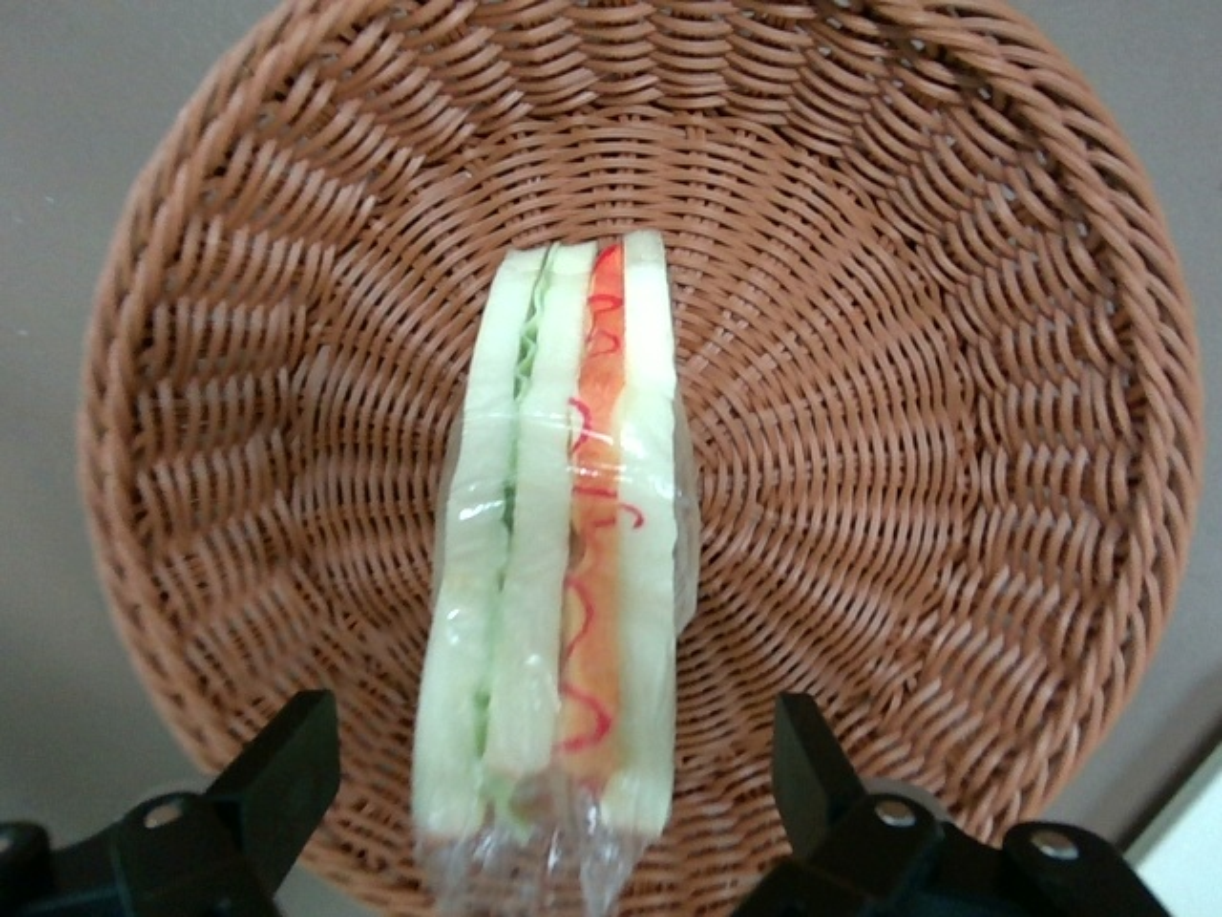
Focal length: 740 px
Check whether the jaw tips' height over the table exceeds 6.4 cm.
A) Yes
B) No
A)
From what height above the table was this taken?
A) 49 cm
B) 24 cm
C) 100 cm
B)
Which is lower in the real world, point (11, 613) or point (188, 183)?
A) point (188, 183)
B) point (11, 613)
B)
